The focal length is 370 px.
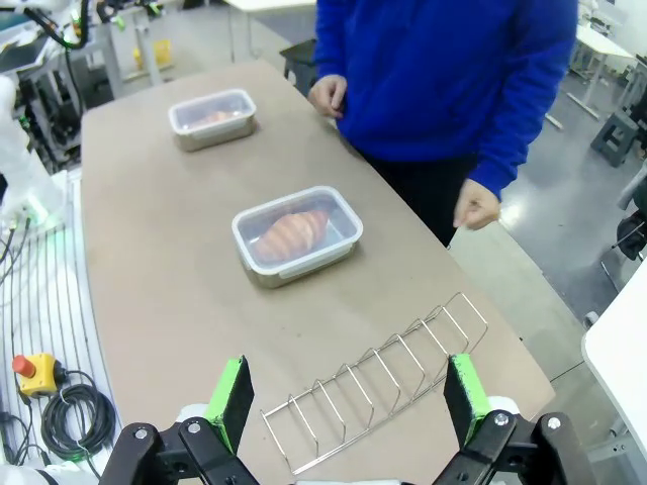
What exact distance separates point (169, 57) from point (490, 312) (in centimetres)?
349.4

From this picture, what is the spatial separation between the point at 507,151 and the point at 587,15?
3553 mm

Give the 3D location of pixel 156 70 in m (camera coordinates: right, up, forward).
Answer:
(-1.161, 1.257, 2.132)

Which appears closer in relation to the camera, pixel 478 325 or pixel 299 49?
pixel 478 325

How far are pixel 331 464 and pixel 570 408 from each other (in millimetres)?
1394

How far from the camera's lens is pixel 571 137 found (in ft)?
8.170

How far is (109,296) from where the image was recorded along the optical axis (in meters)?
0.544

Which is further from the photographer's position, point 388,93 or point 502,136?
point 388,93

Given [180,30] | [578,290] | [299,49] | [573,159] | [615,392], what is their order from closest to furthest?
1. [615,392]
2. [578,290]
3. [299,49]
4. [573,159]
5. [180,30]

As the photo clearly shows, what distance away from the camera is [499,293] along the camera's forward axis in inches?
63.00

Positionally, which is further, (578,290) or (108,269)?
(578,290)

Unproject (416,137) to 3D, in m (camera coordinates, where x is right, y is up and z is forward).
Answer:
(0.183, 0.226, 0.689)

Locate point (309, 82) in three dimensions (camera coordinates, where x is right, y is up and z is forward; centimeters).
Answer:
(-8.7, 103.9, 208.0)

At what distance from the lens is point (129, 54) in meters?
2.979

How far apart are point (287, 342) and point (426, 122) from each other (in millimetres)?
468

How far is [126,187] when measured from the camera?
69.6 centimetres

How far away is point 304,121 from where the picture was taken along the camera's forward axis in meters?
0.844

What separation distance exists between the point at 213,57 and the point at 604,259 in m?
3.486

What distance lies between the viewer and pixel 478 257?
173.5 cm

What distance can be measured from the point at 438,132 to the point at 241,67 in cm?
69.7

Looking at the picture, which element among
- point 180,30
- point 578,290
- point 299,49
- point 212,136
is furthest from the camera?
point 180,30

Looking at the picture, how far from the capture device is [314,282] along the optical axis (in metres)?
0.580

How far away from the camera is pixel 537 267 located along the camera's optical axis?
169.9 cm
